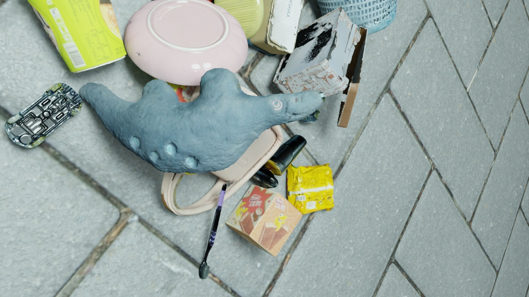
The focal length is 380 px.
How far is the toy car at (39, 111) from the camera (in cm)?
52.3
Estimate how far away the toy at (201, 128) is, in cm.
51.4
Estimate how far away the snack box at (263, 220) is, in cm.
71.3
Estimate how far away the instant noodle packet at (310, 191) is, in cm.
82.8
